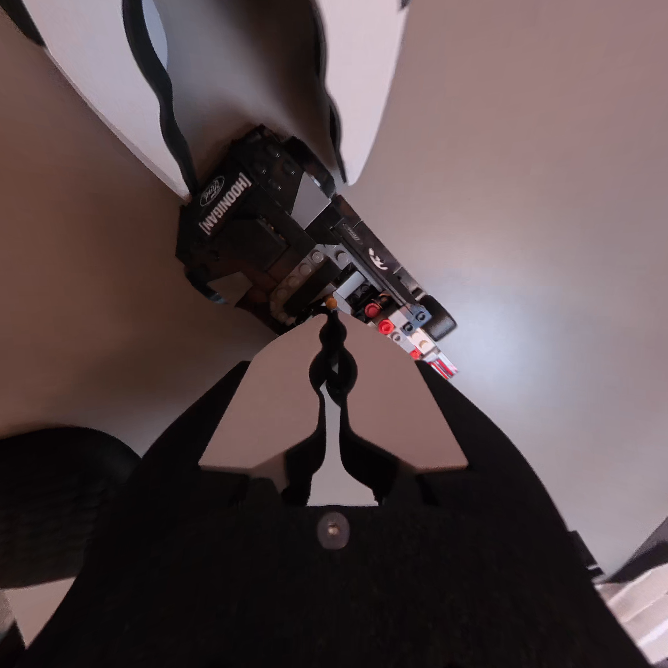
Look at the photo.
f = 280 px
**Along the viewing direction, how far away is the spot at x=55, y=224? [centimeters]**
14.2 cm

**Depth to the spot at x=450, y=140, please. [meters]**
0.132 m

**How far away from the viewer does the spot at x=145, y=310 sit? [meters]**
0.161 m

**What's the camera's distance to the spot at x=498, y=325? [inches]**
6.7 in

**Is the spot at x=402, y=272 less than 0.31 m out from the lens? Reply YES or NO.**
YES

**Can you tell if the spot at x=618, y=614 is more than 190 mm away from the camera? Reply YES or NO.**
YES

